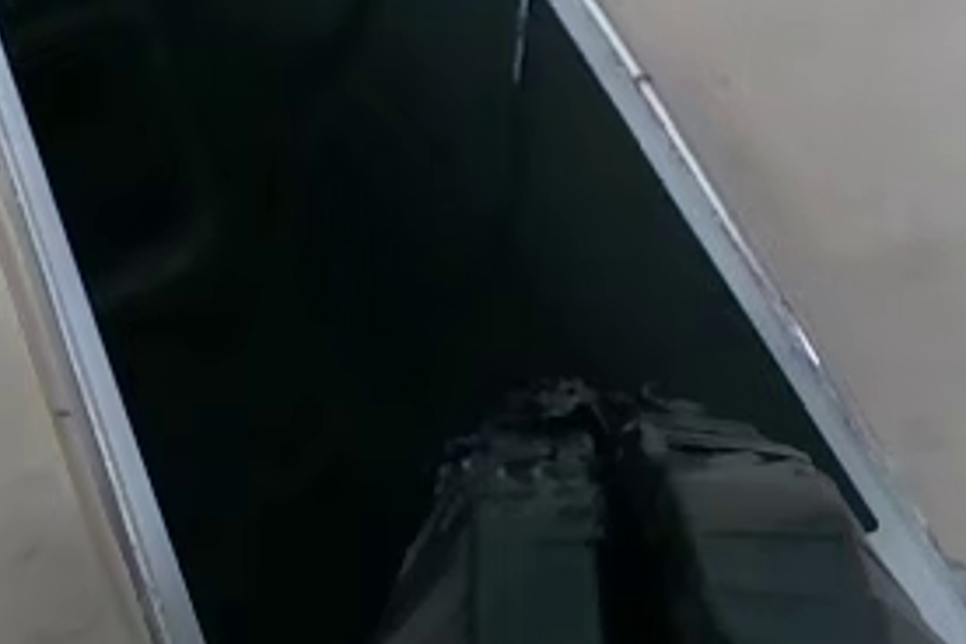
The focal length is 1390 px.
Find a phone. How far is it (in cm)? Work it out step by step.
Pixel: (250, 225)
Endpoints: (57, 417), (705, 182)
Span in the image = √((705 − 57)² + (417 − 182)²) = 689 px
True span ≈ 6.2 cm
Distance = focal length × true span / span in the image = 1390 × 6.2 / 689 = 12.5 cm
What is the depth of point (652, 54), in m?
0.136
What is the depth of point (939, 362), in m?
0.122
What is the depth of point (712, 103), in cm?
13.4
